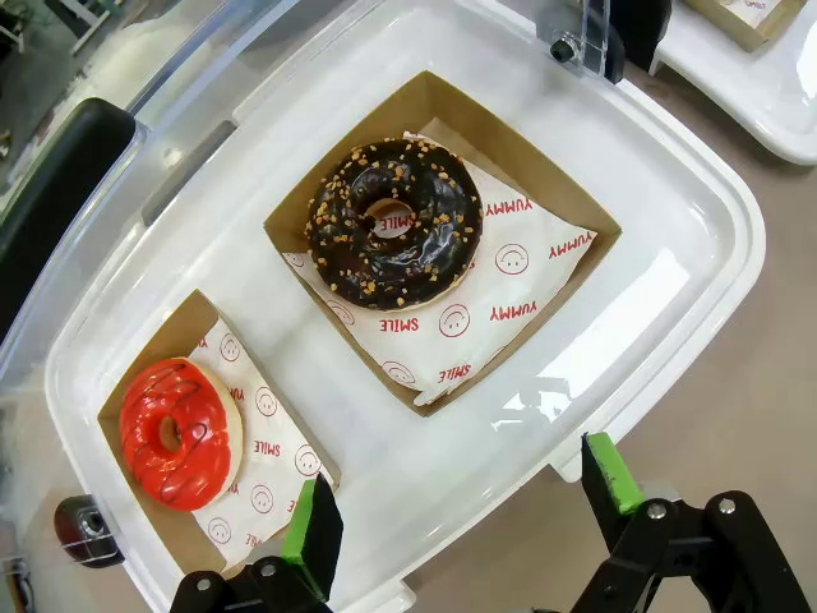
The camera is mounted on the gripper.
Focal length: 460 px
Where, right or left, would the red donut @ (x=180, y=418) be in a top-bottom flipped copy of the picture?
left
Pulling a string tight with the chocolate donut @ (x=373, y=271) as the anchor and the red donut @ (x=180, y=418) as the far end, which way does it stretch in the image, right or left?
left
